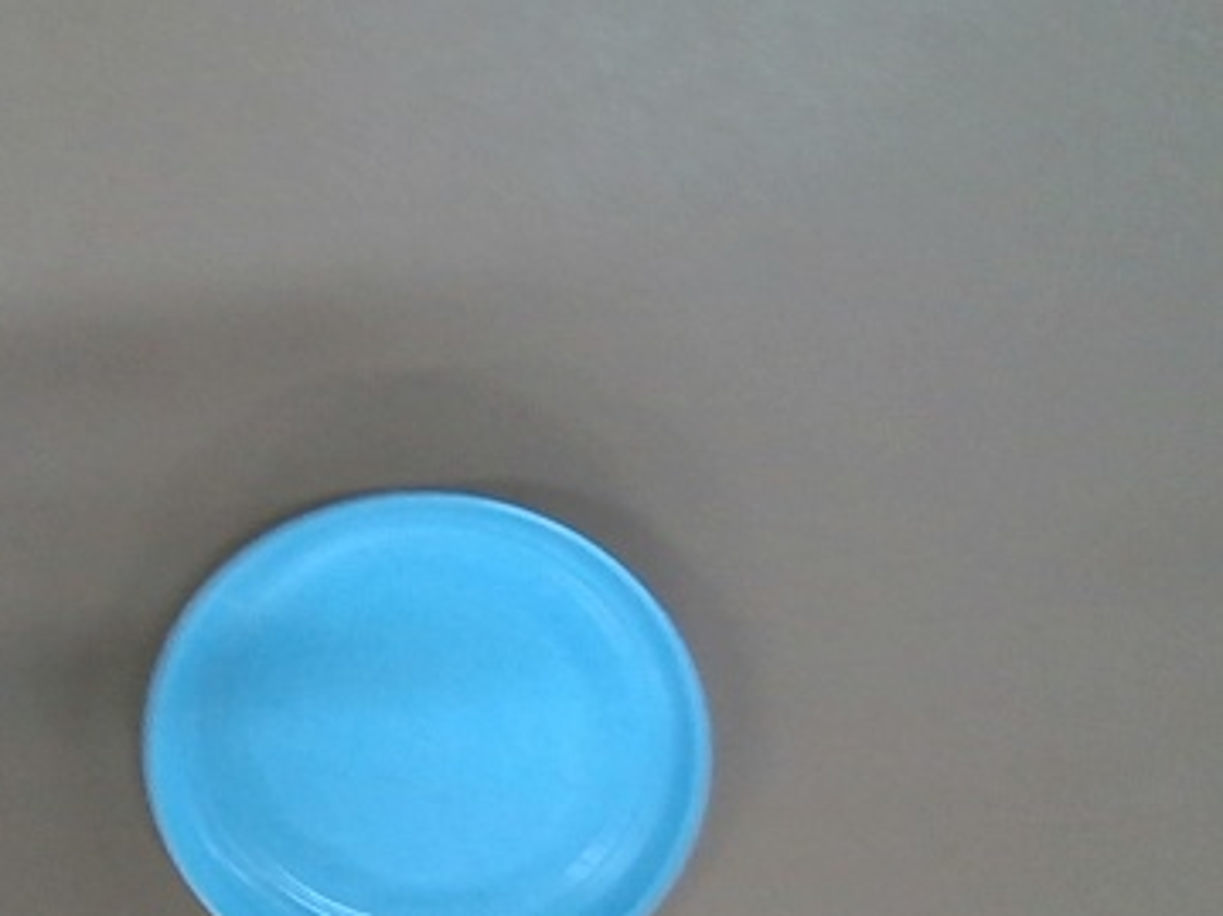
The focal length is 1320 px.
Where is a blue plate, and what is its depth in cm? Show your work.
Location: (430, 757)
Edge pixels: (144, 750), (710, 750)
Size in pixels = 710 − 144 = 566 px
Physical size ≈ 20.0 cm
Depth = focal length × physical size ÷ size in pixels = 1320 × 20.0 ÷ 566 = 46.6 cm
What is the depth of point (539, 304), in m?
0.44
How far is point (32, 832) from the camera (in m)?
0.51
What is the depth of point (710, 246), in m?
0.43
